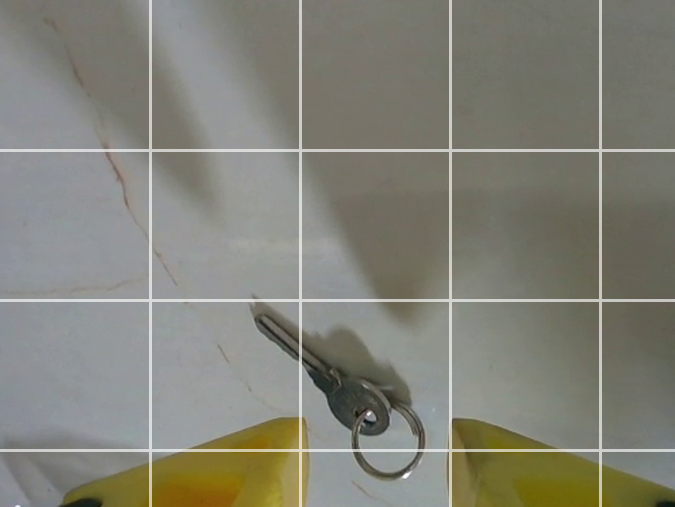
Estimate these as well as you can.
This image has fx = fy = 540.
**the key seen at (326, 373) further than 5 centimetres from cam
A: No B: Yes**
B

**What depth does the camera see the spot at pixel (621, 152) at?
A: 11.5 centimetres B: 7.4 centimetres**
B

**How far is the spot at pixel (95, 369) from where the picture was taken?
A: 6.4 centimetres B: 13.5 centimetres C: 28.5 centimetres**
B

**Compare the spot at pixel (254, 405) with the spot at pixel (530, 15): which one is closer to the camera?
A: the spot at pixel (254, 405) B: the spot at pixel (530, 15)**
B

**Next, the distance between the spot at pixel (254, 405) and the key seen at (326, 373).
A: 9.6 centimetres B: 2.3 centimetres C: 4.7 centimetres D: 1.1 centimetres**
B

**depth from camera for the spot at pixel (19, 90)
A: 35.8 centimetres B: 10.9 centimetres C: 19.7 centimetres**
B

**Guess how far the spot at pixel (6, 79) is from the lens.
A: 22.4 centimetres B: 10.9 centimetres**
B

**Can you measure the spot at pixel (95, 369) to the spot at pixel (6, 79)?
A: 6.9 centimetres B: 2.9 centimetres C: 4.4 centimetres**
A

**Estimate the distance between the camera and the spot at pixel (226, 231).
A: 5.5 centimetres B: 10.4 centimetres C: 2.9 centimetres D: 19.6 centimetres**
B

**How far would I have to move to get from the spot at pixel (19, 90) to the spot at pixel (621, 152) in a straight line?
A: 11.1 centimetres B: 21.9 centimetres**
A

